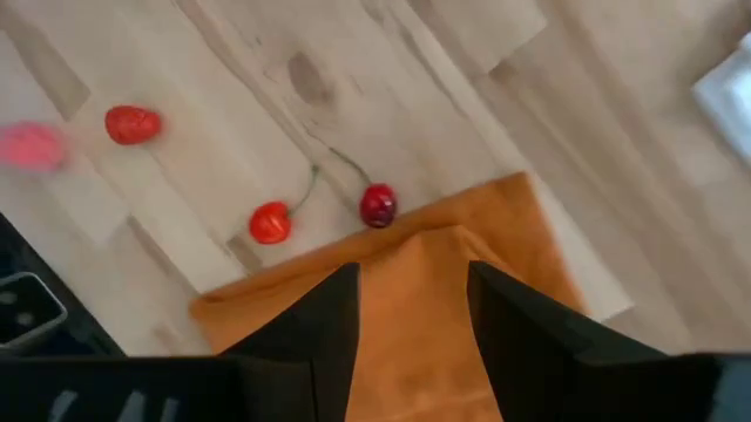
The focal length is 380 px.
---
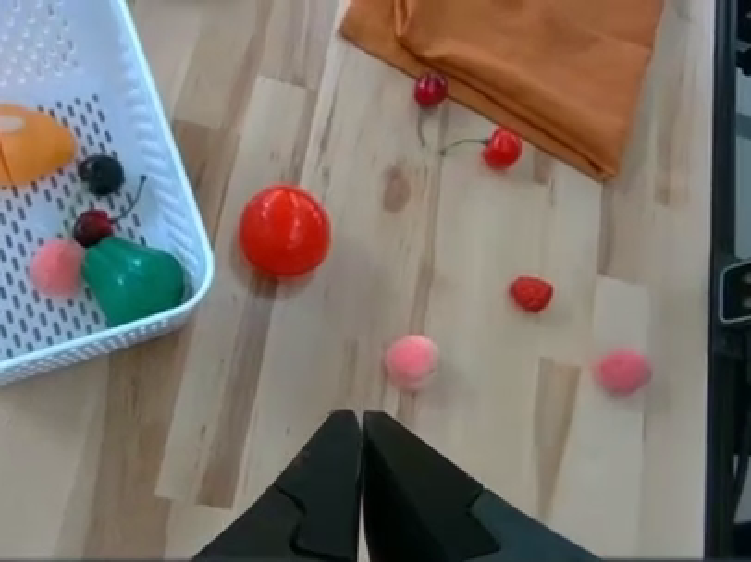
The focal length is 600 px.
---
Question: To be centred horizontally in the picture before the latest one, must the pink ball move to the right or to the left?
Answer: Right.

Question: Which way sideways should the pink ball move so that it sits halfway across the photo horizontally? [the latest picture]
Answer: Right.

